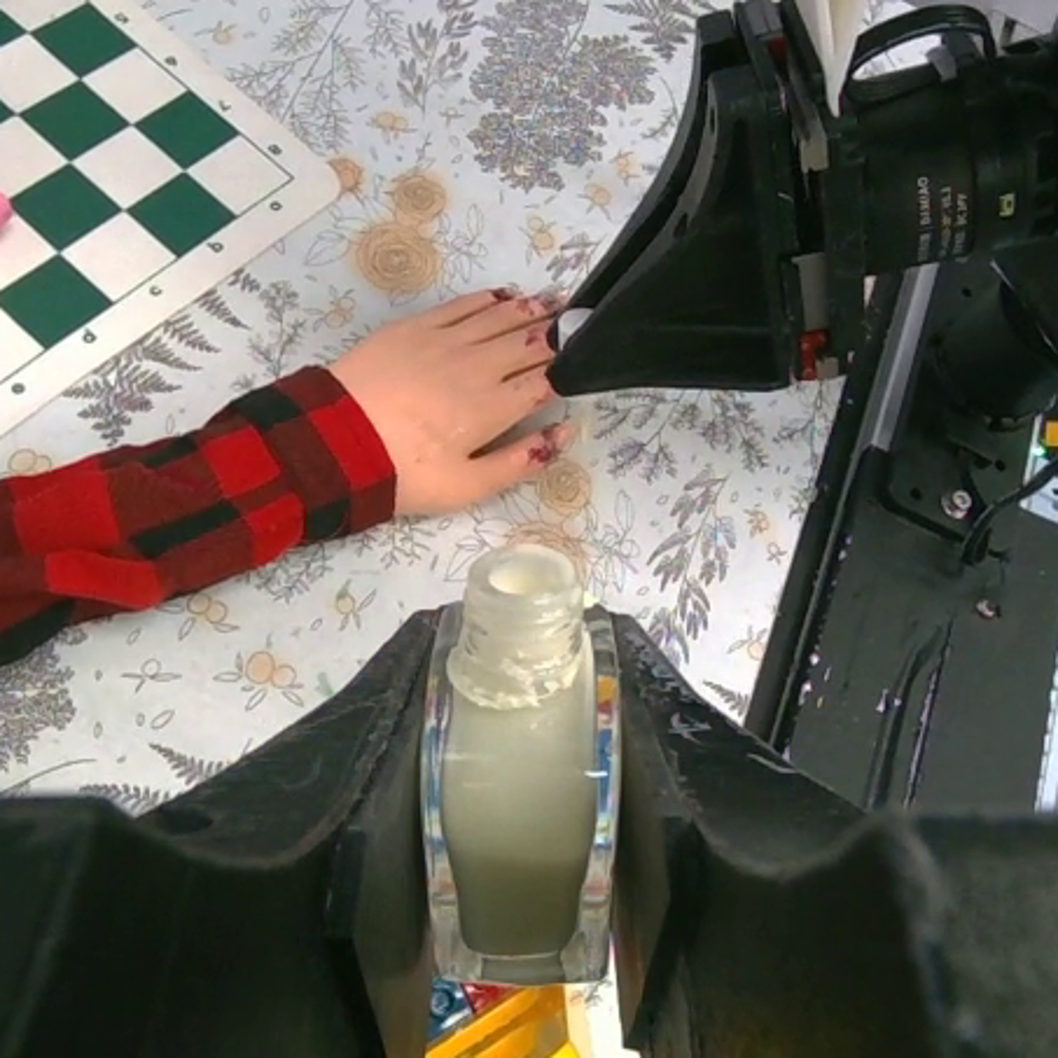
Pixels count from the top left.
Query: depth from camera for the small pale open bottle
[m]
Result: 0.100
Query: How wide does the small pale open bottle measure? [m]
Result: 0.019
